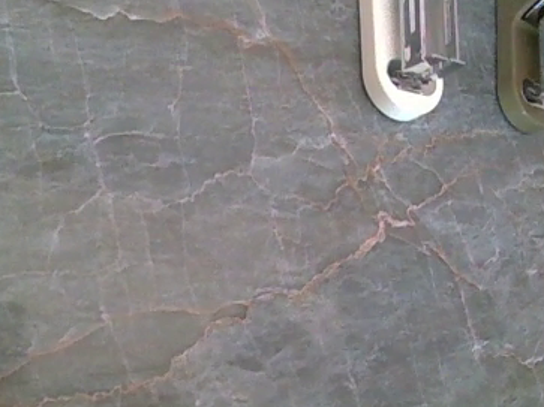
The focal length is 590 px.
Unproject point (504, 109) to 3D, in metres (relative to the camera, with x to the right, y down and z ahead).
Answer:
(0.084, -0.034, 0.218)

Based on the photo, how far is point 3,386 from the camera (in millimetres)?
124

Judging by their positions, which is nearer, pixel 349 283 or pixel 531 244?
pixel 349 283

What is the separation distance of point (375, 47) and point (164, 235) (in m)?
0.089

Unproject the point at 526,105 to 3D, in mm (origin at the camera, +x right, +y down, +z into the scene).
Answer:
(91, -35, 214)

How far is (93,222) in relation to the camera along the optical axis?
141 mm

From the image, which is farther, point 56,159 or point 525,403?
point 525,403

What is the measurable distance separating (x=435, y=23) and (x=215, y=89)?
2.91 inches

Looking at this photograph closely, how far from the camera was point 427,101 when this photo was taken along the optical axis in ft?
0.627

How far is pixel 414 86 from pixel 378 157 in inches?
0.99

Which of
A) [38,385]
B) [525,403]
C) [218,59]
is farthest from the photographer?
[525,403]

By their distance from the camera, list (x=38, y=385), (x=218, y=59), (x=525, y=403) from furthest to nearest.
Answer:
(x=525, y=403)
(x=218, y=59)
(x=38, y=385)

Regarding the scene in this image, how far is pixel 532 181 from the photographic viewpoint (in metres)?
0.220

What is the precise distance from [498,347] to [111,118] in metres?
0.143

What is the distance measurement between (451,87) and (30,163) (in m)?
0.143

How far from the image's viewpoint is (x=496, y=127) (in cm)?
21.7

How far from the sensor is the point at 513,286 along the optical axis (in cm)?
20.4

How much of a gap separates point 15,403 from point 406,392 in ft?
0.359

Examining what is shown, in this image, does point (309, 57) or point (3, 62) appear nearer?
point (3, 62)

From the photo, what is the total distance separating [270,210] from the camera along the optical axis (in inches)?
6.50

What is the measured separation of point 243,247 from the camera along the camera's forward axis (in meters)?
0.159

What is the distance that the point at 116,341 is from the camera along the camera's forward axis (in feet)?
0.451

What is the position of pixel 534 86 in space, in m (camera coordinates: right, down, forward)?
(0.095, -0.042, 0.218)
